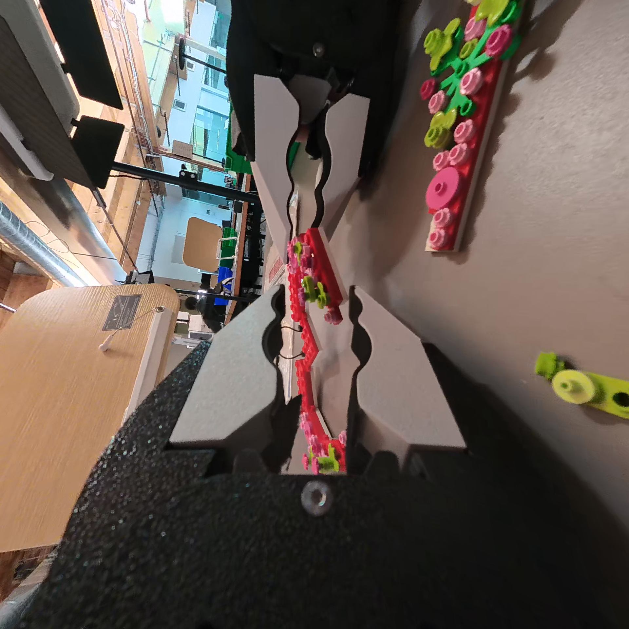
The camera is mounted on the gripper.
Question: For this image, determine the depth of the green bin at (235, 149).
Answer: Approximately 7.1 in.

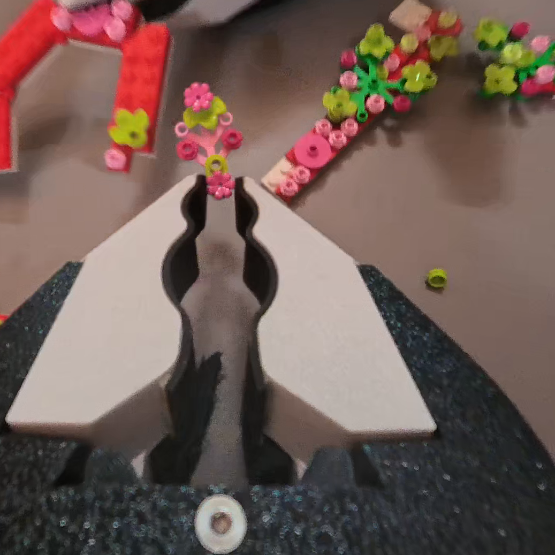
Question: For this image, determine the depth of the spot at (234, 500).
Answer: Approximately 2.2 in.

